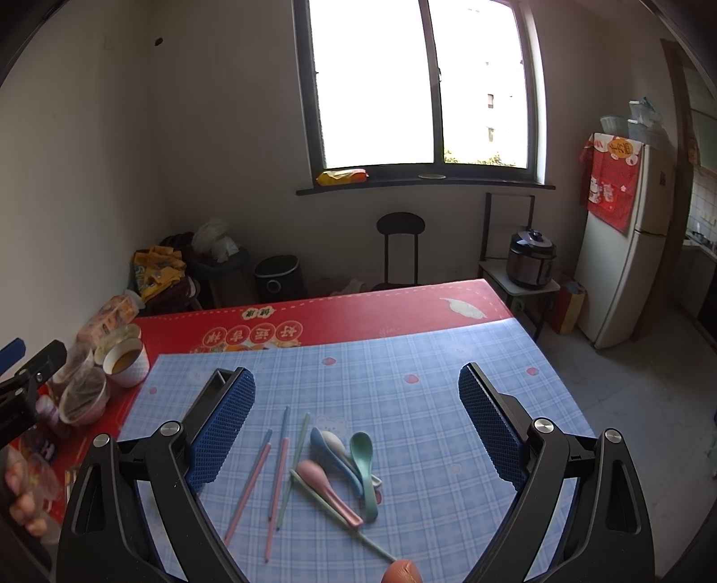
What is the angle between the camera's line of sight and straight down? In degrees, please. 59
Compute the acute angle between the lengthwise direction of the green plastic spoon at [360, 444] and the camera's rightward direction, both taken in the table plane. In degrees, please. 81
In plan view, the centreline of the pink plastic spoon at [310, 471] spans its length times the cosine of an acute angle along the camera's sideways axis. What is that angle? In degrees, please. 46
